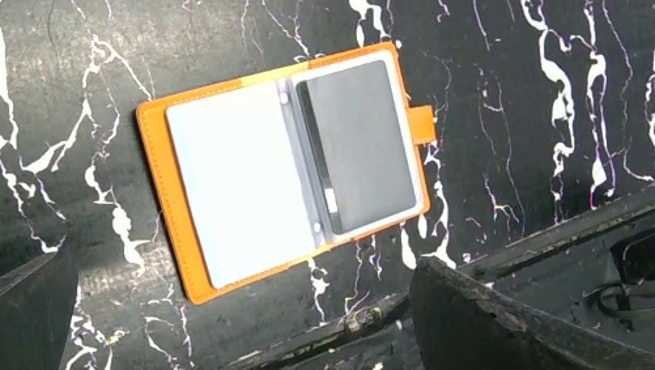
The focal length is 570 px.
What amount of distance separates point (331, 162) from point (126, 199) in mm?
110

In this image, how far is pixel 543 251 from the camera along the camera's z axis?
0.417 m

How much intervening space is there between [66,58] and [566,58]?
1.092 feet

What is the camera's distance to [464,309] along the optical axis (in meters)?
0.116

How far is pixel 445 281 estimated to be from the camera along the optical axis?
12.8 centimetres

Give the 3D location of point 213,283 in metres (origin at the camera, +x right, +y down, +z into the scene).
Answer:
(-0.058, 0.050, 0.281)

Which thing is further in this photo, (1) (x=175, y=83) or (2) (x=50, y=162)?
(1) (x=175, y=83)

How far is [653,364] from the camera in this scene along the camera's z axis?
0.084 meters

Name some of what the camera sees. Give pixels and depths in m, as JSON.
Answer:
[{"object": "table", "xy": [233, 334], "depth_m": 0.297}]

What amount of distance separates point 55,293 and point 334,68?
213 millimetres

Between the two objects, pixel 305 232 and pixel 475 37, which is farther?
pixel 475 37

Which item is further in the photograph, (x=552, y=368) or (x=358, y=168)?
(x=358, y=168)

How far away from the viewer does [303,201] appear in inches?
11.98

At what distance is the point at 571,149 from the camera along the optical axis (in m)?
0.426

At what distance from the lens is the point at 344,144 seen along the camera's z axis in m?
0.311

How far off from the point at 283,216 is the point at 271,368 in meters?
0.087

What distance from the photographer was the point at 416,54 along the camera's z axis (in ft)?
1.153

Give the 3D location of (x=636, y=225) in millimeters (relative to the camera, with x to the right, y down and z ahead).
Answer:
(235, 32, 469)
